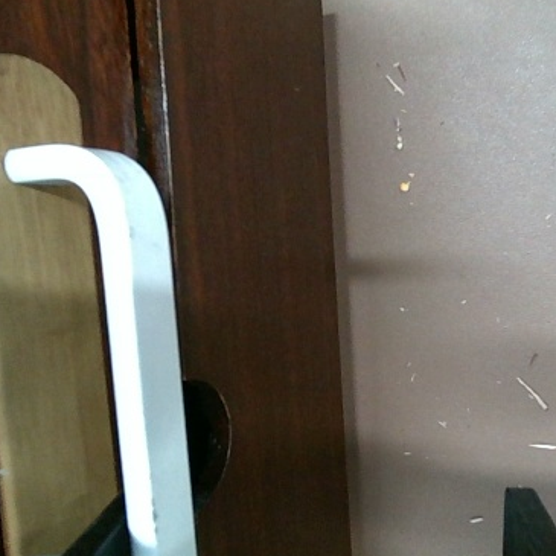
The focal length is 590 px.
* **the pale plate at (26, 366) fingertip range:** 9 centimeters
